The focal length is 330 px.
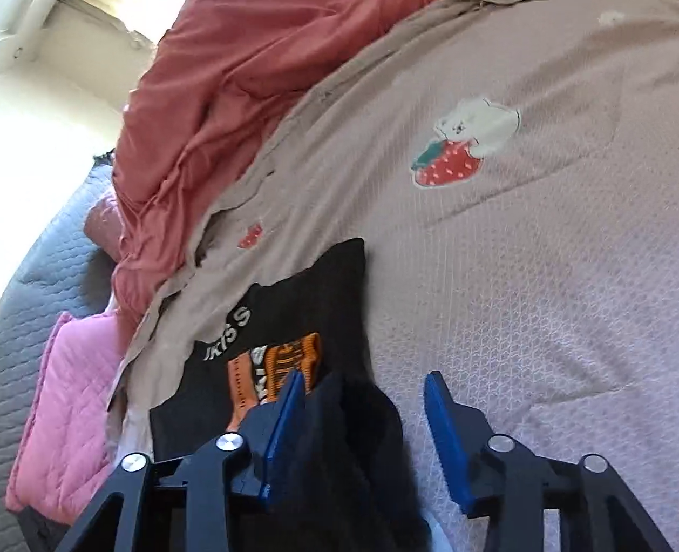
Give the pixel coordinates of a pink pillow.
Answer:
[70, 412]

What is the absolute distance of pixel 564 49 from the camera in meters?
0.171

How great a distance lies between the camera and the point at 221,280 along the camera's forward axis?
432 millimetres

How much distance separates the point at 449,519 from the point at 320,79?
575 mm

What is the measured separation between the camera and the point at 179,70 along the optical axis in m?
0.478

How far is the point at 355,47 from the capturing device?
0.409m

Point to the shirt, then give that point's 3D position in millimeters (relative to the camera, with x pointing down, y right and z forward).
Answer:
[345, 488], at (93, 1, 124)

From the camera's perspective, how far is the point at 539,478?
5.5cm

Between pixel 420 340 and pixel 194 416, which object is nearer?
pixel 420 340

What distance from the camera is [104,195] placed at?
1045 mm

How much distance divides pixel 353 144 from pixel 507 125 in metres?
0.191

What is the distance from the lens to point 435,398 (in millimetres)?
98

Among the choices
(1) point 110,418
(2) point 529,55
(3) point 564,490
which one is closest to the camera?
(3) point 564,490

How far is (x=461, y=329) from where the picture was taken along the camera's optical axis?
0.156 meters

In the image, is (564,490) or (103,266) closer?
(564,490)

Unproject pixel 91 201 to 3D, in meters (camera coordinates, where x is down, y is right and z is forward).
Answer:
(-0.392, -1.249, 1.288)

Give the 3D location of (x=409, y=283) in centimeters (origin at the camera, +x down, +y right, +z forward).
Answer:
(0.4, 4.3, 19.8)

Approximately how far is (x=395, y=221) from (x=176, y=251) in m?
0.515

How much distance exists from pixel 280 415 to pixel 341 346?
4.35 inches
